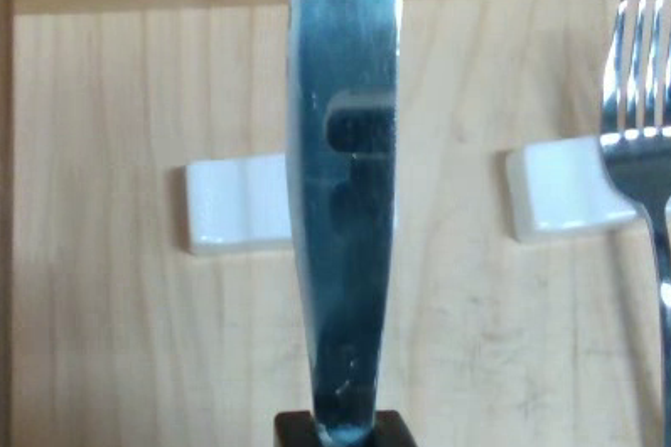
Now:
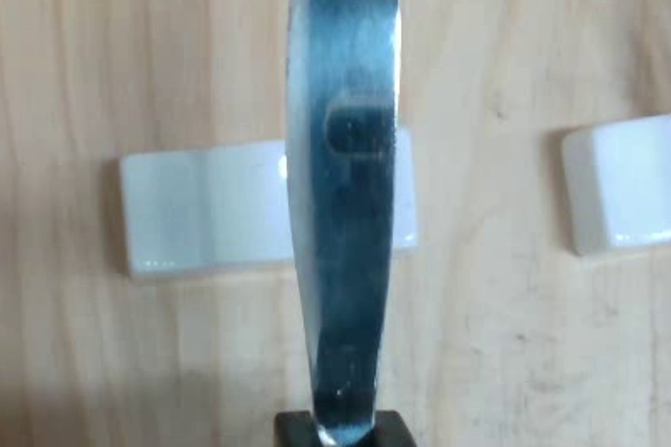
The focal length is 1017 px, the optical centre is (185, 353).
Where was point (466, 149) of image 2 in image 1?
[437, 164]
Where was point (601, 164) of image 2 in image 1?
[531, 172]
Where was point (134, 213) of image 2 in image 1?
[194, 202]
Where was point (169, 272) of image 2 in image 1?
[219, 245]
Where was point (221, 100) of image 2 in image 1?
[259, 127]
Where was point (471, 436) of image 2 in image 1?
[439, 372]
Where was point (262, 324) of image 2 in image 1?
[285, 288]
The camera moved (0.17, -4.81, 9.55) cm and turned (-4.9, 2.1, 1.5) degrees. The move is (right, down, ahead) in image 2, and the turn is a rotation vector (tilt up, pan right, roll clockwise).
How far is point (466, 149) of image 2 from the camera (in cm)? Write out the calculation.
Match in image 1: (437, 164)
Lens distortion: small
Without the rotation = (437, 164) rotated by (4.9, -2.1, -1.5) degrees = (396, 68)
Shift in y = 68 - 149 = -81 px
Pixels from centre = 68 - 353 = -285 px
Depth = (focal length × move down - pixels from centre × move ahead) / shift = (1017 × (-4.81) - (-285) × 9.55) / (-81) = (-4891.77 - (-2721.75)) / (-81) = -2170.02 / (-81) = 26.8 cm
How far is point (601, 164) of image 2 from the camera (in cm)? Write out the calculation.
Match in image 1: (531, 172)
Lens distortion: small
Without the rotation = (531, 172) rotated by (4.9, -2.1, -1.5) degrees = (490, 75)
Shift in x = 490 - 601 = -111 px
Pixels from centre = 490 - 185 = 305 px
Depth = (focal length × move right - pixels from centre × move ahead) / shift = (1017 × 0.17 - 305 × 9.55) / (-111) = (172.89 - 2912.75) / (-111) = -2739.86 / (-111) = 24.7 cm
